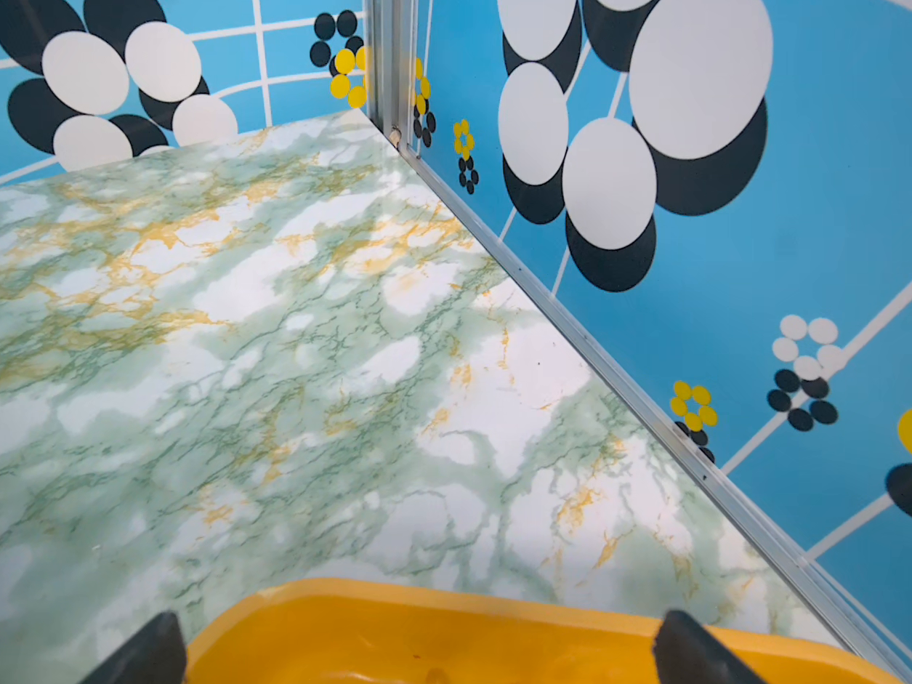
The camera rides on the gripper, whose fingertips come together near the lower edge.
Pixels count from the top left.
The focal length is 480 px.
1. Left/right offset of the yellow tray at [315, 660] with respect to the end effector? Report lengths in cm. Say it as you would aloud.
four centimetres left
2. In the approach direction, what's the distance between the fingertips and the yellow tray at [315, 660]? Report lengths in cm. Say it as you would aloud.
six centimetres
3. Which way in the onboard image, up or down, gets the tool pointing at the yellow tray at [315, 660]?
down
